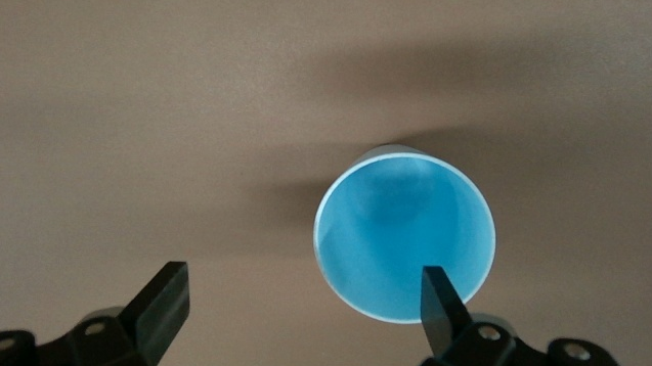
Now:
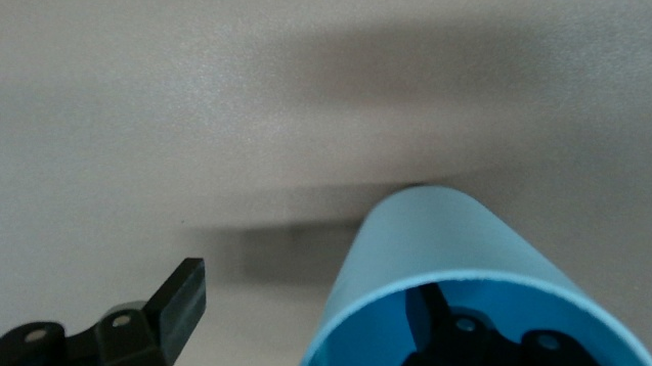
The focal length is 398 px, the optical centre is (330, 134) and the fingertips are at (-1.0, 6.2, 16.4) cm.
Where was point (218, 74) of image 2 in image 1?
[268, 75]
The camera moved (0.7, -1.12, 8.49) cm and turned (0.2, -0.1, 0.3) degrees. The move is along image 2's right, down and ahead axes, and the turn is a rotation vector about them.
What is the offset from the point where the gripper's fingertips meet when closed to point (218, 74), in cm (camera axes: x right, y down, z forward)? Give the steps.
Match in image 1: (268, 75)
Lens distortion: small
With the camera's turn undone = (268, 75) rotated by (-0.2, 0.1, -0.3) degrees = (268, 77)
Parallax in x = 268 - 218 = 50 px
Pixels from centre = 268 - 330 = -62 px
Depth = (focal length * move right - pixels from centre * move ahead) / parallax = (398 * 0.7 - (-62) * 8.49) / 50 = (278.6 - (-526.38)) / 50 = 804.98 / 50 = 16.1 cm
Right of the camera = (x - centre x) * depth / focal length = (218 - 330) * 16.1 / 398 = -4.5 cm
Down from the camera = (y - centre y) * depth / focal length = (74 - 134) * 16.1 / 398 = -2.4 cm
Offset = (right, down, depth) - fingertips = (-4.5, -2.4, 16.1) - (-1.0, 6.2, 16.4) = (-3.5, -8.6, -0.3) cm
Between the fingers? no
